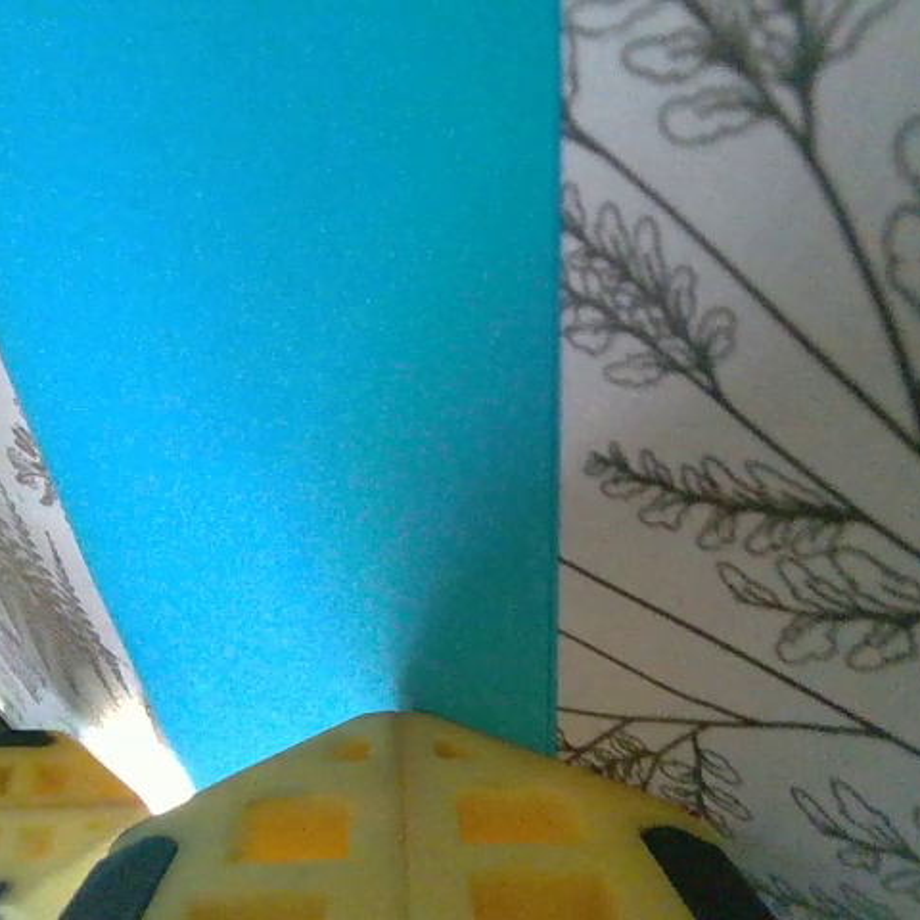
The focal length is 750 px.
For the TCP to aim directly at the paper at [261, 345], the required in-plane correction is 1.5 cm left and 5.0 cm up.
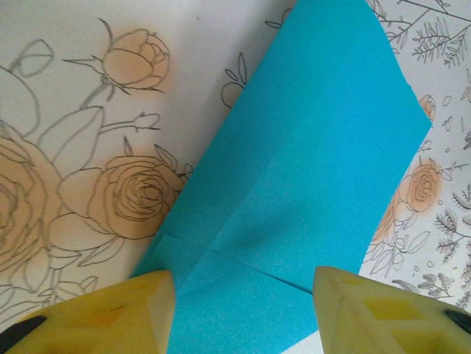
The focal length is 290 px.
For the TCP to aim directly at the paper at [294, 162], the required in-plane correction is 1.9 cm right and 3.0 cm up.
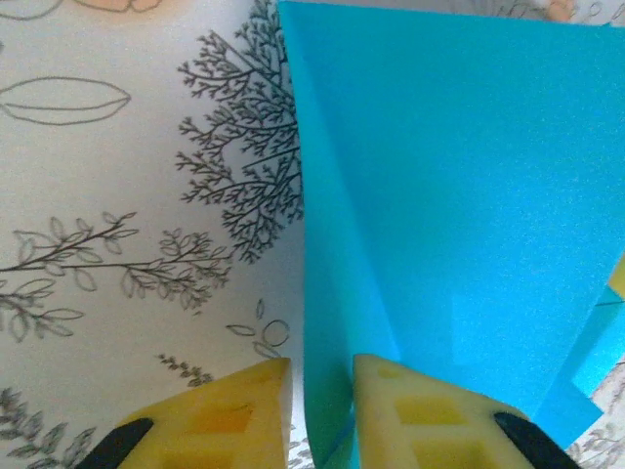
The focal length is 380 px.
For the TCP to aim directly at the folded teal-blue paper at [458, 187], the required in-plane correction is 3.8 cm right and 3.8 cm up.
